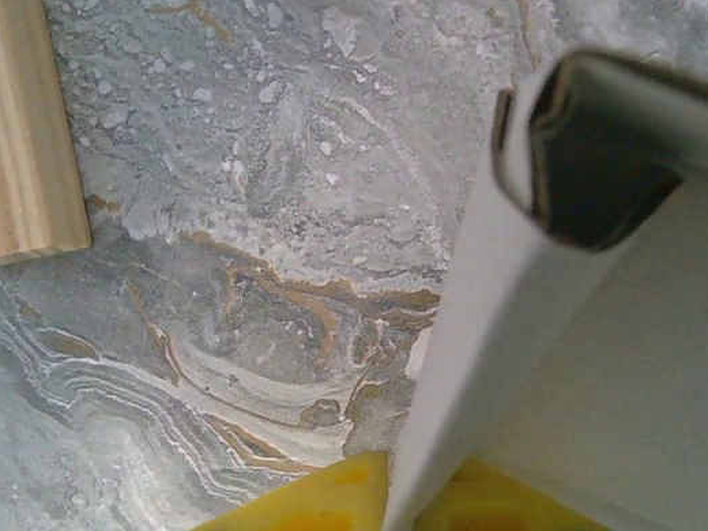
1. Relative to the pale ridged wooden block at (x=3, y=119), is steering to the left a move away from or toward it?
Toward
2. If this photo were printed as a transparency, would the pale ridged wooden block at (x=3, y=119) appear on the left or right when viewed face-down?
Right
